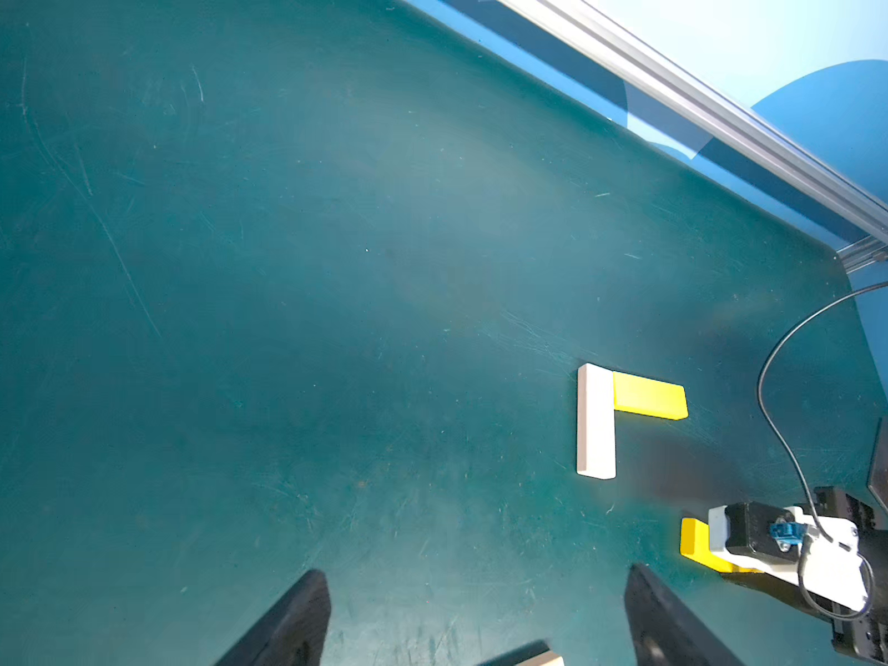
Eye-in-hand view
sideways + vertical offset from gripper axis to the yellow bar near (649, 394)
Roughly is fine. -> Right: 15 centimeters / down: 10 centimeters.
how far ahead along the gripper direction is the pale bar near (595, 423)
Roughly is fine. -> 17 centimeters.
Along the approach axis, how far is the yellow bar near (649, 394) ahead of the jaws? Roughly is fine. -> 21 centimeters.
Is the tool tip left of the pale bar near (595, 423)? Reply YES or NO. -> YES.
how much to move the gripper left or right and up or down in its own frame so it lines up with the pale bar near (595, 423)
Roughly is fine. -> Right: 9 centimeters / down: 10 centimeters.
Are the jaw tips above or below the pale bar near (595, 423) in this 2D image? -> Below.
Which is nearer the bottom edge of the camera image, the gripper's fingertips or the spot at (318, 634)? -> The spot at (318, 634).
